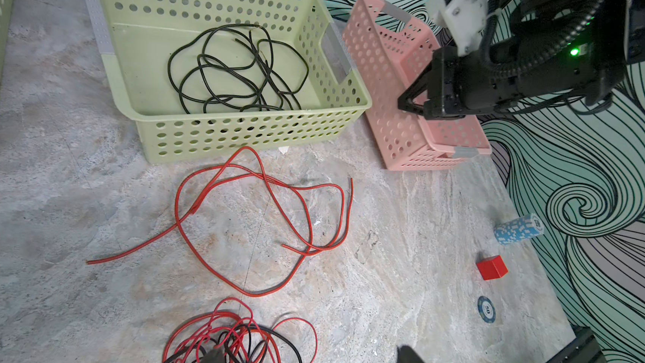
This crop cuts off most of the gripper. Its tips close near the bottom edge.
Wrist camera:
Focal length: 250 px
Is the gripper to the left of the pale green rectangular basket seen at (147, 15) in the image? no
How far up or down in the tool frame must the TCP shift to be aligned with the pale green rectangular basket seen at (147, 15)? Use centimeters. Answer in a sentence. The up/down move of the end effector in its own frame that lines it up with the pale green rectangular basket seen at (147, 15) is 15.2 cm up.
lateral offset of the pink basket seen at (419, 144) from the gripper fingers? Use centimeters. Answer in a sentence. The left/right gap between the gripper fingers and the pink basket seen at (419, 144) measures 16.1 cm right.
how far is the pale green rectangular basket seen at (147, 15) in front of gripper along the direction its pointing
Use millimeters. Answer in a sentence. In the gripper's forward direction, the gap from the tips to the pale green rectangular basket seen at (147, 15) measures 334 mm.
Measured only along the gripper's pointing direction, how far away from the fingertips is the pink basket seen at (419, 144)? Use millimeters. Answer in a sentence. Counting only the direction the gripper points, the pink basket seen at (419, 144) is ahead of the jaw tips by 311 mm.
